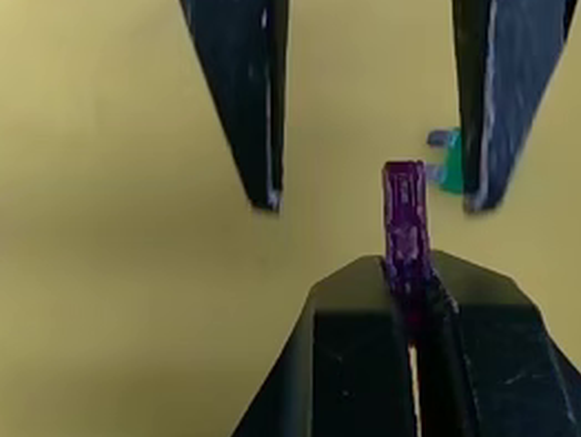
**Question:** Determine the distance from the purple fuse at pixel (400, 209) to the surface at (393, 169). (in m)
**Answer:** approximately 0.004 m

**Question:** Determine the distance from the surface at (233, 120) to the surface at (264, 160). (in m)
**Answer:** approximately 0.006 m

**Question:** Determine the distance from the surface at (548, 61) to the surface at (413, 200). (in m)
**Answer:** approximately 0.022 m

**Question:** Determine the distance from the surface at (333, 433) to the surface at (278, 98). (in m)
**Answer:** approximately 0.043 m

